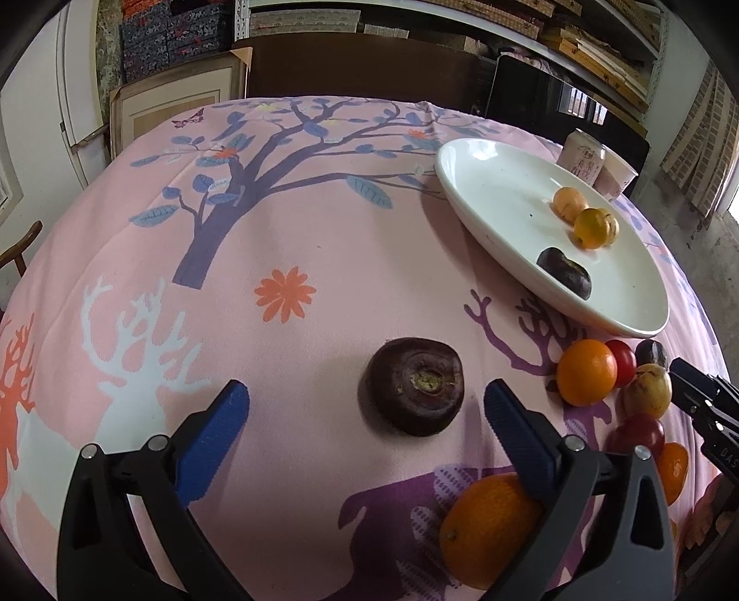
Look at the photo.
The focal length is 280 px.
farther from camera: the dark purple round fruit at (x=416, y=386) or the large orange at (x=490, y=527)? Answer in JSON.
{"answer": "dark purple round fruit"}
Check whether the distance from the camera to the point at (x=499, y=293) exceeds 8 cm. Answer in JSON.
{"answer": true}
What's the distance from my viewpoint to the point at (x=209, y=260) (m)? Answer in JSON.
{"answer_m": 0.152}
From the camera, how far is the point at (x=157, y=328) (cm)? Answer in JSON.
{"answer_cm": 12.2}
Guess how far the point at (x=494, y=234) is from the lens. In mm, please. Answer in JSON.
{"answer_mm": 141}
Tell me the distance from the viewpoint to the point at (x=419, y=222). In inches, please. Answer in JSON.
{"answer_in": 7.6}
